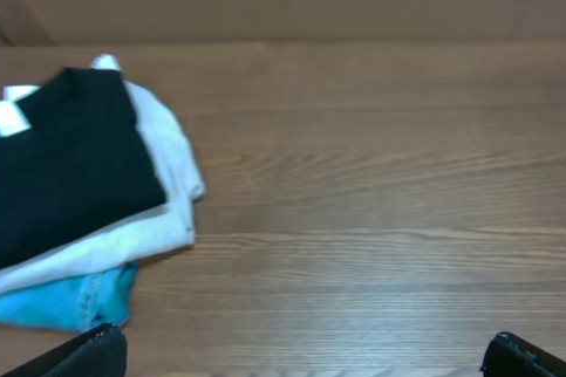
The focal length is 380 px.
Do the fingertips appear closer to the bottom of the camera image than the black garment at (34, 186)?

Yes.

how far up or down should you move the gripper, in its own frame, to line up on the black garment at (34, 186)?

Go 0.071 meters down.

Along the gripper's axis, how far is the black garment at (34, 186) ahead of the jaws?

About 0.277 meters, forward only.

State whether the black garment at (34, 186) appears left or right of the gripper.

Left, as far as I can tell.

